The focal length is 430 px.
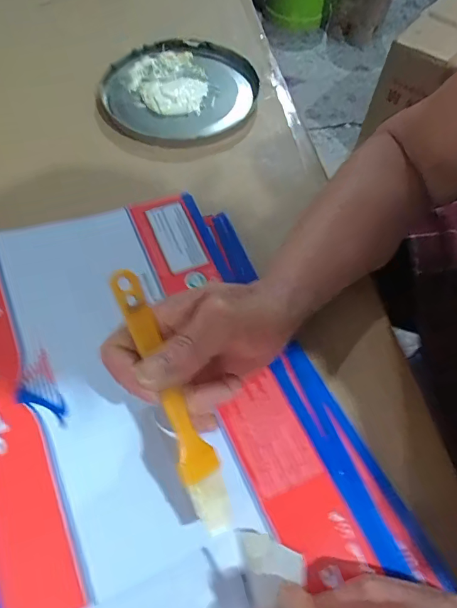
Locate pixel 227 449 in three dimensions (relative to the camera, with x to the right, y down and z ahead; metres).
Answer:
(-0.001, 0.087, 0.262)

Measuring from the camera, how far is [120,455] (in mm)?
257

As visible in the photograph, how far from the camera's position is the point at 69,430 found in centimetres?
25.7

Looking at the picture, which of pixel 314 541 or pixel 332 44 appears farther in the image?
pixel 332 44

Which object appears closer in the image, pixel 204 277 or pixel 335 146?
pixel 204 277

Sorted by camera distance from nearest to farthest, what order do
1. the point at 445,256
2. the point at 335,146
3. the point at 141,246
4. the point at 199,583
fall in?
the point at 199,583 < the point at 141,246 < the point at 445,256 < the point at 335,146

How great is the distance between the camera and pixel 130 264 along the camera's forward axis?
1.012 feet

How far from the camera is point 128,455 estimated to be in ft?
0.85

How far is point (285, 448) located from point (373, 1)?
213.6 centimetres

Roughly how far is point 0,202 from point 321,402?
1.073 feet

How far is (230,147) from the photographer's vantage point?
0.43 meters

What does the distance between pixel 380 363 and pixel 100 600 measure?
0.23 m

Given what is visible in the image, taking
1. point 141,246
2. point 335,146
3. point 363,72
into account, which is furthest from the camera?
point 363,72

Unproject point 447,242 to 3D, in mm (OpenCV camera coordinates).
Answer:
(223, -64, 459)

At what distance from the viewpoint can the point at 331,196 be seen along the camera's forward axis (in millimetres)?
349

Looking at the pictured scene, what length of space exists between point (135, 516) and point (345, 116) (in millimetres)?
1676

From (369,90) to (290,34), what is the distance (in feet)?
1.44

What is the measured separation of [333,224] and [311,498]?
0.18 m

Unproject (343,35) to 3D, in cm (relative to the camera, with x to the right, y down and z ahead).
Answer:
(47.4, -111.7, 180.6)

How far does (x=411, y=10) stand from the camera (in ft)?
6.91

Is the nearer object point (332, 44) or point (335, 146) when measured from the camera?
point (335, 146)

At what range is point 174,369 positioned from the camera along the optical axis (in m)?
0.21

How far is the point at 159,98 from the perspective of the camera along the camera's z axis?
1.437 ft
